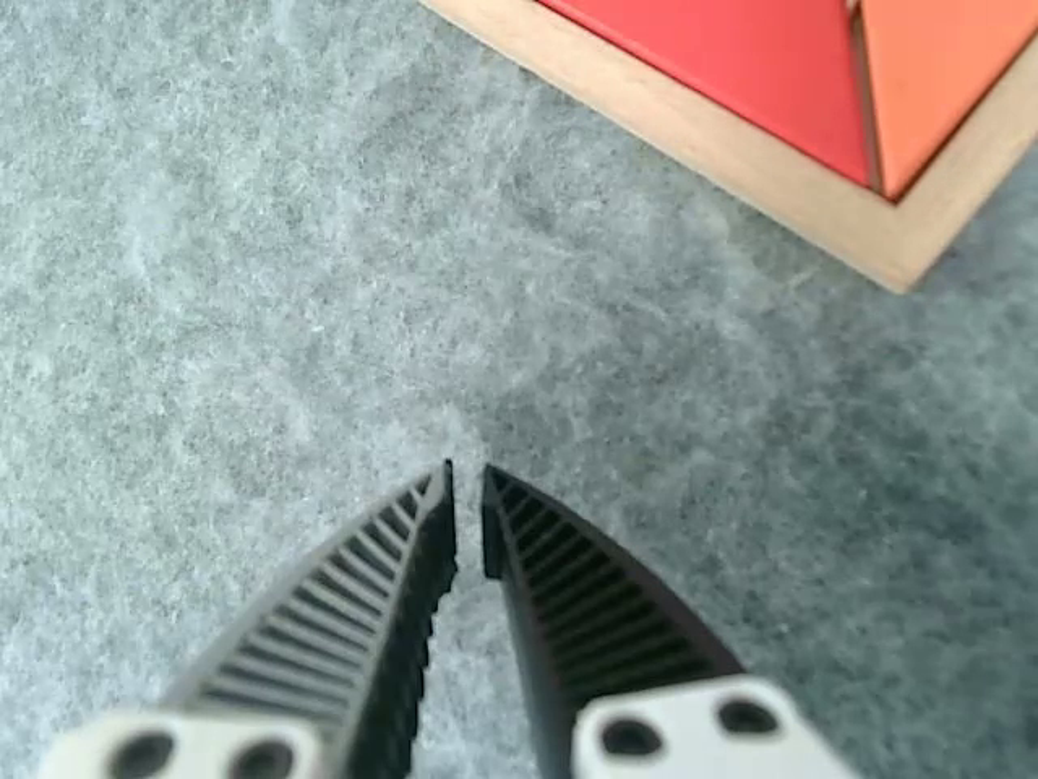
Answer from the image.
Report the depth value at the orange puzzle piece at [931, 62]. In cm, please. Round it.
About 10 centimetres.
